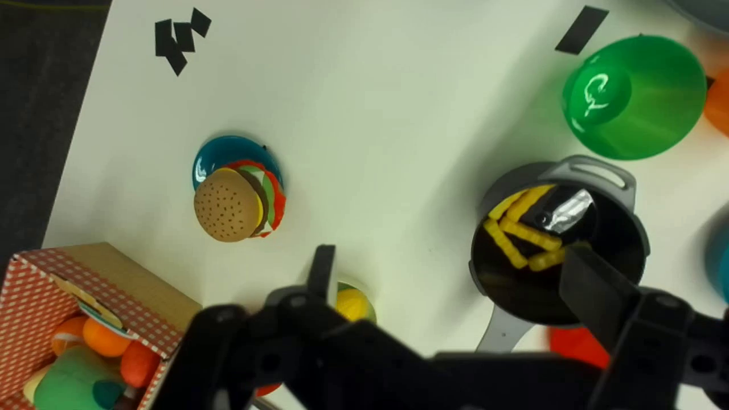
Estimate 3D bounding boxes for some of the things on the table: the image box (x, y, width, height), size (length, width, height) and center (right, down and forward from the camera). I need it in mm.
- green plastic bowl: [562, 36, 145, 124], [72, 71, 74], [184, -76, 300] mm

